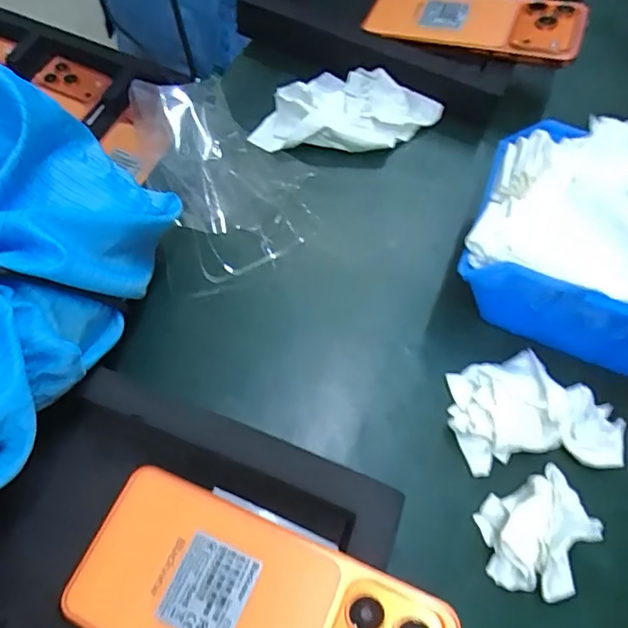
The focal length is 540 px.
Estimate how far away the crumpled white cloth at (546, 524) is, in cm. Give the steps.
Edges: (492, 493), (572, 597)
True size ≈ 6.6 cm
Size in the image = sqrt((572 - 492)^2 + (597 - 493)^2) = 131 px
Depth = focal length * true size / size in the image = 540 * 6.6 / 131 = 27.2 cm
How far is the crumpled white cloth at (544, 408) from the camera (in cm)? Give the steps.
Edges: (447, 421), (625, 422)
True size ≈ 10.1 cm
Size in the image = sqrt((625 - 447)^2 + (422 - 421)^2) = 178 px
Depth = focal length * true size / size in the image = 540 * 10.1 / 178 = 30.6 cm
